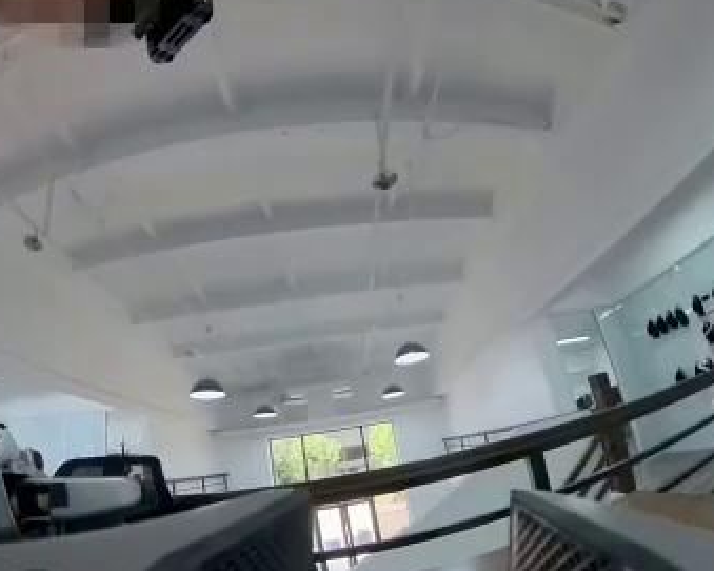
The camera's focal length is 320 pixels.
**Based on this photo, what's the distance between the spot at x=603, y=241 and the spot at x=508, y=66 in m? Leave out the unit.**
1.65

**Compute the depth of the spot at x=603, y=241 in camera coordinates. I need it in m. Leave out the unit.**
2.08

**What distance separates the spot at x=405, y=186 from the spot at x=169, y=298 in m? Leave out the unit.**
3.74

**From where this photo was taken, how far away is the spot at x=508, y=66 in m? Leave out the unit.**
2.21

